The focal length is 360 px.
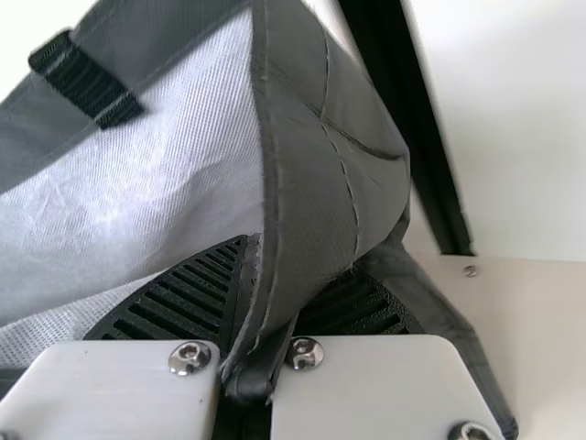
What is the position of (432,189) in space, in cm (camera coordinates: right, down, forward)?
(12.9, -2.8, 33.4)

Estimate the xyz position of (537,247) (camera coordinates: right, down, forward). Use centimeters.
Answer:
(24.4, 2.8, 35.7)

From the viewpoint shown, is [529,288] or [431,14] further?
[529,288]

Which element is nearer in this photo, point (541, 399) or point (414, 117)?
point (414, 117)

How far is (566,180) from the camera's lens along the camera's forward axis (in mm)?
274

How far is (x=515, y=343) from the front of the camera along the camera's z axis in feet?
1.124

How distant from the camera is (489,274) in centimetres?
39.0

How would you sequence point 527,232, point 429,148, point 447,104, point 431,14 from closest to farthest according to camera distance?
1. point 431,14
2. point 447,104
3. point 429,148
4. point 527,232

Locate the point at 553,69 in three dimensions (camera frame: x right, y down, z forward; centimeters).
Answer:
(15.1, -8.7, 20.7)

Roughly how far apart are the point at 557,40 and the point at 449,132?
87 millimetres

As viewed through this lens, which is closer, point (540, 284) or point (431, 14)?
point (431, 14)

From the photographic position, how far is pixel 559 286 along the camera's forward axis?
0.350 m

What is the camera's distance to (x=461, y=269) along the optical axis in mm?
409

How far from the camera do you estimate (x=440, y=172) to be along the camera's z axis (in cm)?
31.0

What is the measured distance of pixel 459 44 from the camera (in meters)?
0.212

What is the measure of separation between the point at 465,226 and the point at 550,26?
0.214 metres

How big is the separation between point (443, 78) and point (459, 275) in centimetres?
24.8

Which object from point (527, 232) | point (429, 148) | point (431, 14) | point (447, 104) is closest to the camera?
point (431, 14)

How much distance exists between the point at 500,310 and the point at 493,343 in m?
0.035

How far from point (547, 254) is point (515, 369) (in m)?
0.120

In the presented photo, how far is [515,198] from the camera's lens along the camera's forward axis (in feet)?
1.014

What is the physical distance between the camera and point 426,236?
0.408 meters

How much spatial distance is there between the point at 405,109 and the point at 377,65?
4.5 centimetres
